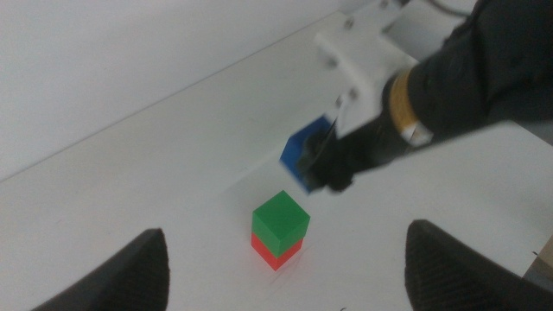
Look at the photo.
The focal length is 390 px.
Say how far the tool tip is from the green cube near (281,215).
about 361 mm
